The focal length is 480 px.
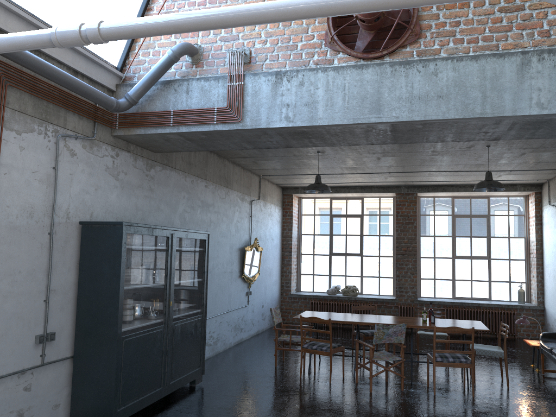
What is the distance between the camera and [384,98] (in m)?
5.21

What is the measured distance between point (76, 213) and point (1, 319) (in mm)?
1430

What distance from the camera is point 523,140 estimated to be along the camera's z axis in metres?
7.77

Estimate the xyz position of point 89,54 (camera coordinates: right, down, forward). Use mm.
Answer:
(-2184, -1782, 5574)

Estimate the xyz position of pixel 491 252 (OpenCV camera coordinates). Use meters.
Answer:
(5.83, 1.20, 13.18)

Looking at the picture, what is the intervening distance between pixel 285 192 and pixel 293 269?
226 centimetres

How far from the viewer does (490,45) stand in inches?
200

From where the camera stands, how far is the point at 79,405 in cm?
527

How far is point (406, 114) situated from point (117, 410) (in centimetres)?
448

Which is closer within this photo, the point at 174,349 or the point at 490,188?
the point at 174,349

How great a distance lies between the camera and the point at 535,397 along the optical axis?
6.97m

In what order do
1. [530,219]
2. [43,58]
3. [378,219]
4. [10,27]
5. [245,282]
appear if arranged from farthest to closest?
1. [378,219]
2. [530,219]
3. [245,282]
4. [43,58]
5. [10,27]

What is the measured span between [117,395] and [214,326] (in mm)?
4080

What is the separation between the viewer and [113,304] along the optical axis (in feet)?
17.3

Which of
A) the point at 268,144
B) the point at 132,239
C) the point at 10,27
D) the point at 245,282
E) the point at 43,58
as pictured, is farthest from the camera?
the point at 245,282

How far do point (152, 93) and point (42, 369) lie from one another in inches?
133

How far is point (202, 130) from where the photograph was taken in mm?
5765

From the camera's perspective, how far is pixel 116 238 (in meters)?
5.34

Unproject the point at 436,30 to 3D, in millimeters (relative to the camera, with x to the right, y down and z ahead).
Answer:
(1720, -1939, 5233)

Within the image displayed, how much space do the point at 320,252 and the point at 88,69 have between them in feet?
32.6

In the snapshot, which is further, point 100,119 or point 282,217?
point 282,217

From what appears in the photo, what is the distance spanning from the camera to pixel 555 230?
435 inches

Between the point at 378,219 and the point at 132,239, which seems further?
the point at 378,219
